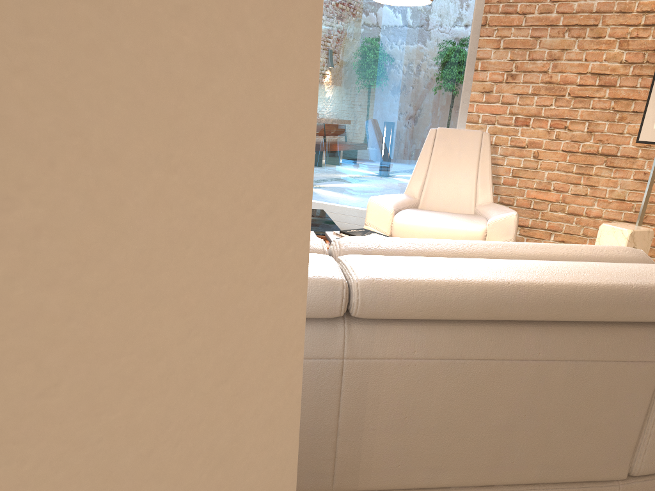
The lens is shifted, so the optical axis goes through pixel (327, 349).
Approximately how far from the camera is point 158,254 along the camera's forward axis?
0.49 metres

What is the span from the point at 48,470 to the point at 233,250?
266 millimetres

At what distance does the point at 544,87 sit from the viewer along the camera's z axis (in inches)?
161

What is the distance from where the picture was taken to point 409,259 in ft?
4.16

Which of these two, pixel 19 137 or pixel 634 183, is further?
pixel 634 183

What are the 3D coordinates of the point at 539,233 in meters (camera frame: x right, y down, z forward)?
(1.68, -0.92, 4.41)

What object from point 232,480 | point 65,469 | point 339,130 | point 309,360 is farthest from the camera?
point 339,130

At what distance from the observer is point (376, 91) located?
15.9 feet

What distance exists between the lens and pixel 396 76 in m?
4.71

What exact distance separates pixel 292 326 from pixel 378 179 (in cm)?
465

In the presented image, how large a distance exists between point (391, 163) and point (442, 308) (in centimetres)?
412

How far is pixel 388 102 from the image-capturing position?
482 centimetres

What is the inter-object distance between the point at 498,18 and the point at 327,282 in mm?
3974

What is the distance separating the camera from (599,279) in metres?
1.25

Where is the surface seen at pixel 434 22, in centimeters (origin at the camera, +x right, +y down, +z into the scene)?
(85, -260, 443)

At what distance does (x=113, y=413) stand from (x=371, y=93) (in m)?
4.98

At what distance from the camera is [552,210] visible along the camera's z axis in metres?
4.31

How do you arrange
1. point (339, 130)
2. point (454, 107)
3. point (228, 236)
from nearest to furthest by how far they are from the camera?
point (228, 236) → point (454, 107) → point (339, 130)

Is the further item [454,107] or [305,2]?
[454,107]

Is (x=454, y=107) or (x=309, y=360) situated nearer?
(x=309, y=360)

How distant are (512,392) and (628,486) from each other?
1.59 ft

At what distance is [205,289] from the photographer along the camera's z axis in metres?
0.55

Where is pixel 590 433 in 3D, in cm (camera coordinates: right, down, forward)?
(65, 21, 138)
